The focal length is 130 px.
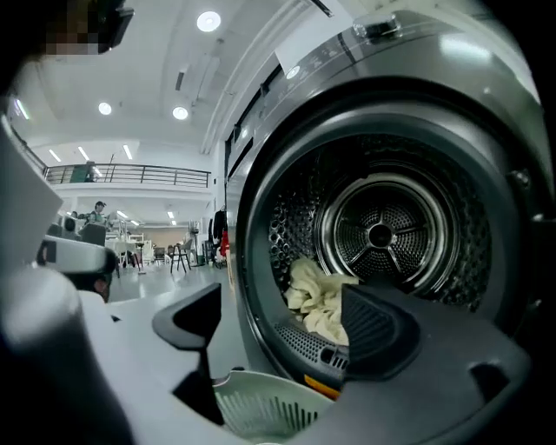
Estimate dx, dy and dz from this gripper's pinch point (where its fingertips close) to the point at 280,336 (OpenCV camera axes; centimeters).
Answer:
(1.3, 18.8, 11.0)

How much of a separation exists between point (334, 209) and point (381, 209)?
206 mm

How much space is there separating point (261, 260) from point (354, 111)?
1.038ft

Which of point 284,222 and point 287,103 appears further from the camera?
point 284,222

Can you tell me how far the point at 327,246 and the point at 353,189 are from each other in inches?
11.45

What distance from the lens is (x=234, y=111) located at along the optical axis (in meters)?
3.260

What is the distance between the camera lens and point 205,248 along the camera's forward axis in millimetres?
3548

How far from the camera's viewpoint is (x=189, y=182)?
13.651 feet

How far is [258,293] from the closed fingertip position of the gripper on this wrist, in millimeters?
203

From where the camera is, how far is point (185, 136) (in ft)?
13.109

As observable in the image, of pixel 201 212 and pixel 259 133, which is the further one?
pixel 201 212

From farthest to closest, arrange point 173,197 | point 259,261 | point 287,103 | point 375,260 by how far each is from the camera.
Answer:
1. point 173,197
2. point 375,260
3. point 259,261
4. point 287,103

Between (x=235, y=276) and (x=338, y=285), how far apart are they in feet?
0.867

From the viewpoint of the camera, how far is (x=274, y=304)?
10.92 inches

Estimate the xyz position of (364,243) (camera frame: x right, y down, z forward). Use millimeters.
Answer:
(371, 103, 495)

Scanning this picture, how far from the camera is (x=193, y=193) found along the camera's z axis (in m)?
4.293

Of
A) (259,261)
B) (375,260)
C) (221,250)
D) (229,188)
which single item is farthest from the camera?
(221,250)

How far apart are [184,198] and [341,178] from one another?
510.8cm

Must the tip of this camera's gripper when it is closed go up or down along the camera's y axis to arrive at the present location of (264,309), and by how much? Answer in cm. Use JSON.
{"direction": "down", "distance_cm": 14.6}

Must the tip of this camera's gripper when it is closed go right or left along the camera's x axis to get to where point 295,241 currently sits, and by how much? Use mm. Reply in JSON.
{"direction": "right", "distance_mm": 84}

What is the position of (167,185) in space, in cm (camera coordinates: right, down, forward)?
(-386.3, -120.0, 371.7)

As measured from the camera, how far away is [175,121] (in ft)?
10.713

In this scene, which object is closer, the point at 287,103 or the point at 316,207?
the point at 287,103

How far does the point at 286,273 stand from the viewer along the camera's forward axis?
45.9 centimetres

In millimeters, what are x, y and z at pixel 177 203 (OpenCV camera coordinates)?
(-3772, -603, 4237)

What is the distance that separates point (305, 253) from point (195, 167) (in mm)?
5726

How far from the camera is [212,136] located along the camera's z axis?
13.867 ft
